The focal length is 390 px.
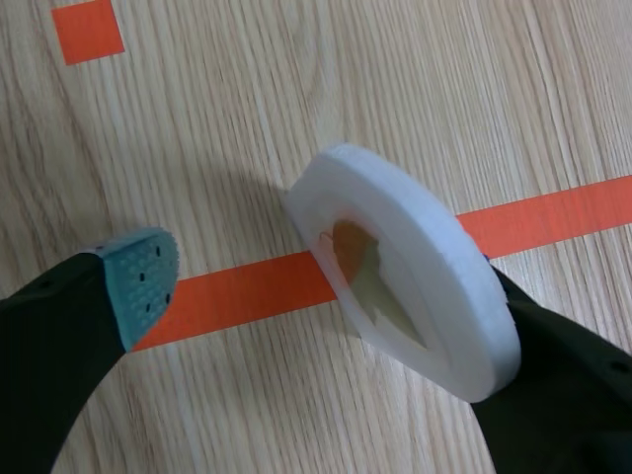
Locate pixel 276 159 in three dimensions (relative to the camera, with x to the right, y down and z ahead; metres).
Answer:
(-0.018, -0.029, 0.148)

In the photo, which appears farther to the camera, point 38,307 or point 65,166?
point 65,166

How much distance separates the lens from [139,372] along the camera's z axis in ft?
0.445

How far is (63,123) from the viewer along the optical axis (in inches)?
5.33

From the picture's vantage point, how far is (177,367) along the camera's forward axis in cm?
13.8

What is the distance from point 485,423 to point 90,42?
0.578 feet

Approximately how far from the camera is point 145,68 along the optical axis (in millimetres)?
141

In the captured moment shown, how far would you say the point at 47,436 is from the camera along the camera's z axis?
0.084 meters

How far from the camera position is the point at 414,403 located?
0.501ft

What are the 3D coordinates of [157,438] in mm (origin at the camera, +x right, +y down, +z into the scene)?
(-58, 73, 136)

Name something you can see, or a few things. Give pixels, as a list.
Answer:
- white disc (434, 268)
- leaf (370, 281)

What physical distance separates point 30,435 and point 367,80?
5.98 inches

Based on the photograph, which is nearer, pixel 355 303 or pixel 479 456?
pixel 355 303

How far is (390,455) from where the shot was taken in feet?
0.492

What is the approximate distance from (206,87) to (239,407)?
0.120 meters

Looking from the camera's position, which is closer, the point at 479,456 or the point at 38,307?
the point at 38,307

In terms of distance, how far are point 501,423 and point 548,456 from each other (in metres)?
0.015

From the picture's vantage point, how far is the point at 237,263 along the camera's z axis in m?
0.143
